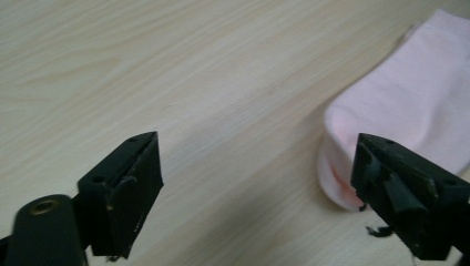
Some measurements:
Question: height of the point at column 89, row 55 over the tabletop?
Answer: approx. 0 mm

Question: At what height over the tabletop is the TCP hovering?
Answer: approx. 43 mm

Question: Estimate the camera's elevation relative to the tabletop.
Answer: approx. 148 mm

